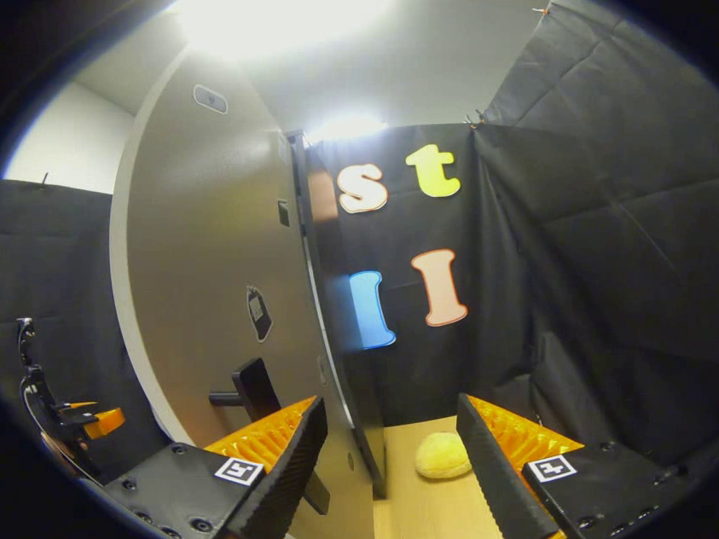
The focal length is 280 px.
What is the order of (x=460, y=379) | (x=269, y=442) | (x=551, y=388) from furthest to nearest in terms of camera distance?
(x=460, y=379), (x=551, y=388), (x=269, y=442)

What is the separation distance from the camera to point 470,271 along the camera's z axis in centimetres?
94.6

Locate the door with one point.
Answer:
(217, 271)

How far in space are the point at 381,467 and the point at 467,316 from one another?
0.669 meters

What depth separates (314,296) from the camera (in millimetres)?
413

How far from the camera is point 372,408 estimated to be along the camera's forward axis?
582mm

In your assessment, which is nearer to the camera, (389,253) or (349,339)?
(349,339)

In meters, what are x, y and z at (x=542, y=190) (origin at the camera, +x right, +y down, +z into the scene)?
(0.513, -0.270, 0.626)

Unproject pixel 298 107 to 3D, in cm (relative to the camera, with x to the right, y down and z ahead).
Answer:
(-43.5, -123.2, 149.4)

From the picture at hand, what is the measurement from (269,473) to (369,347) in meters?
0.842

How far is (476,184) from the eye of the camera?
3.208 feet

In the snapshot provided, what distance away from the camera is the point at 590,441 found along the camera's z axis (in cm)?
44.5

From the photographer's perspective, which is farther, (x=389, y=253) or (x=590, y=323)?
(x=389, y=253)

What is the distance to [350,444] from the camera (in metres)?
0.376

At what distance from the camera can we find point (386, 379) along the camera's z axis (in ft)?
2.932

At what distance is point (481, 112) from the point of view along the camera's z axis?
0.994 metres

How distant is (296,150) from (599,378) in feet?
3.072

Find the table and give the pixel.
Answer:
(421, 518)

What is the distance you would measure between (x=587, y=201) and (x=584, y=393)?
0.655 metres
